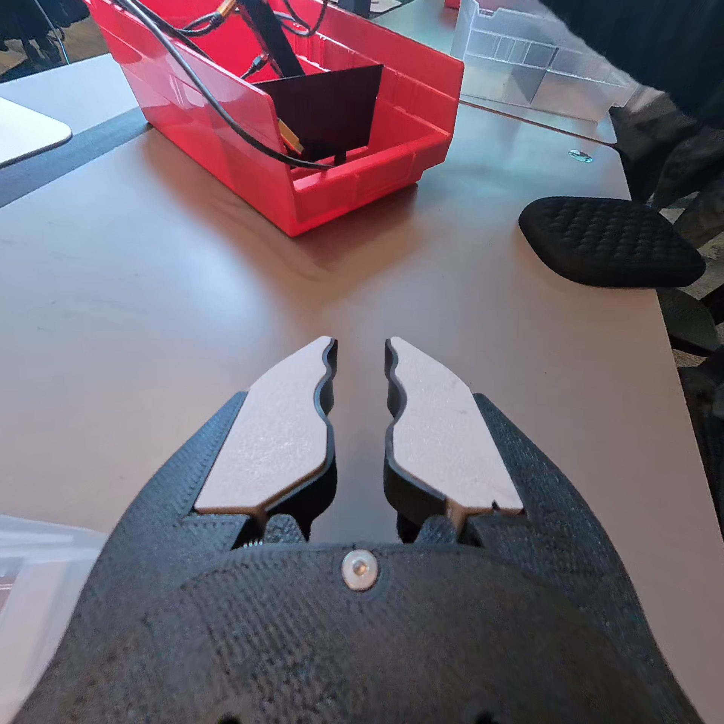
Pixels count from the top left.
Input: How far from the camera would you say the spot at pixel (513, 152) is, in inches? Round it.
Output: Depth: 17in.
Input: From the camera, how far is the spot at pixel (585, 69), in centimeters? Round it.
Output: It's 48cm away.
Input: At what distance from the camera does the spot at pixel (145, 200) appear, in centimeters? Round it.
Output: The spot at pixel (145, 200) sits about 28cm away.
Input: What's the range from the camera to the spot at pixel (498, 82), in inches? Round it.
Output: Estimated at 20in.
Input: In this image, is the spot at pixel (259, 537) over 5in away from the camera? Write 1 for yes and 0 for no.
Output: 0
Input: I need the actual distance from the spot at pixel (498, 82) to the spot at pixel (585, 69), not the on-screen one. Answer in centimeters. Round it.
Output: They're about 13cm apart.
